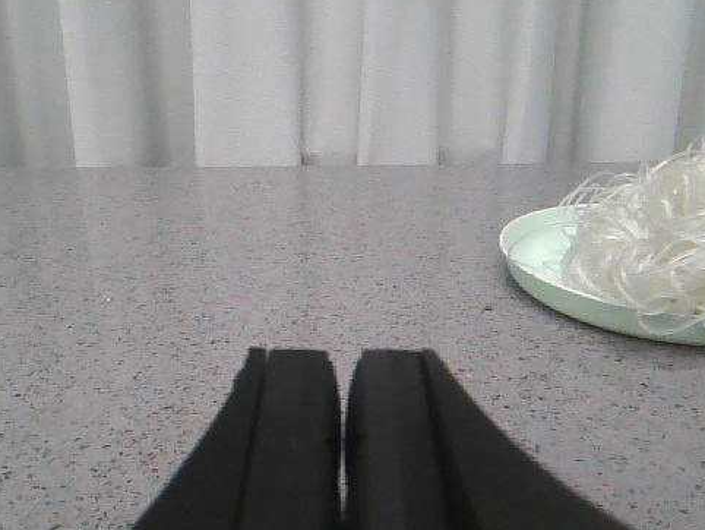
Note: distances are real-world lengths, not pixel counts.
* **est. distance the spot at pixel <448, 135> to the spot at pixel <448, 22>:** 11.1 centimeters
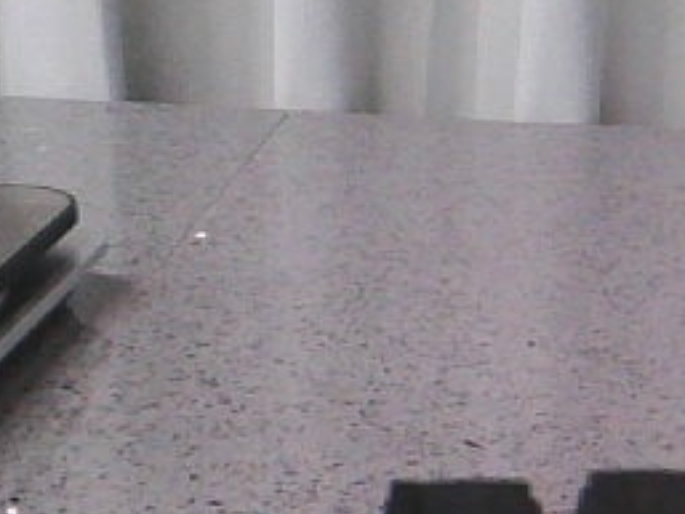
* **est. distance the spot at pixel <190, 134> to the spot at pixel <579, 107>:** 20.8 centimeters
